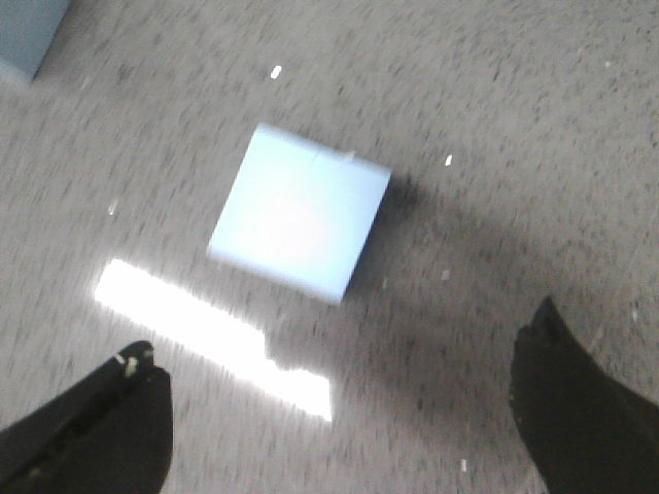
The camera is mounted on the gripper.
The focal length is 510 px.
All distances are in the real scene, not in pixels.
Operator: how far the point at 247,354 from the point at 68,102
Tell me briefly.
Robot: Somewhere around 16.6 centimetres.
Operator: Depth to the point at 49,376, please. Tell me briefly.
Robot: Looks like 26.3 centimetres.
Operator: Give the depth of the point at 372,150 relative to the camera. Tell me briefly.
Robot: Looks like 26.7 centimetres.
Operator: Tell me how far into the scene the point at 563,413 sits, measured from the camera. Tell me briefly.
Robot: It's roughly 9.2 centimetres from the lens.
